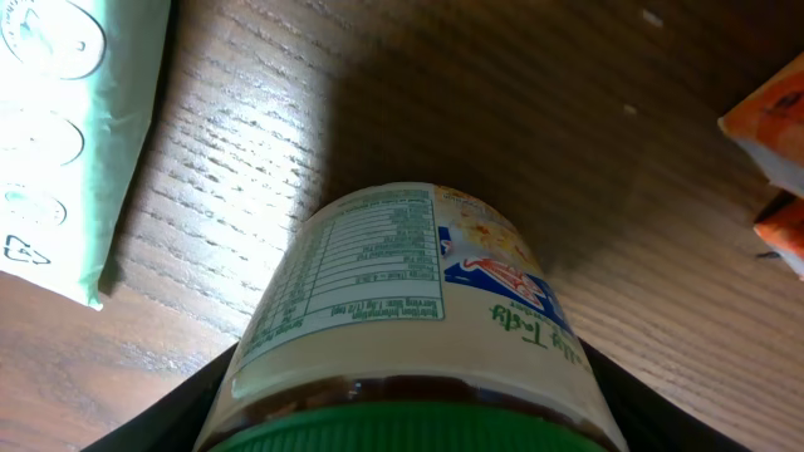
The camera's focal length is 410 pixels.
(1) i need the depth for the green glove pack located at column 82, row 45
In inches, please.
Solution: 2.3
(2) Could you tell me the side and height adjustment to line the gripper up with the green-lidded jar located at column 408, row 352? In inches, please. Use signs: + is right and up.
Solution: +0.1, +1.3
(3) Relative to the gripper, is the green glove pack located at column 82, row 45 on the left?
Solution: yes
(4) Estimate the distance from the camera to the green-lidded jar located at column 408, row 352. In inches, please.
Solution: 2.2
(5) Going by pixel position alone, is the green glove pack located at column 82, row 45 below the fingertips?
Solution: no
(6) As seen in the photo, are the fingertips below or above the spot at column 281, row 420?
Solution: above
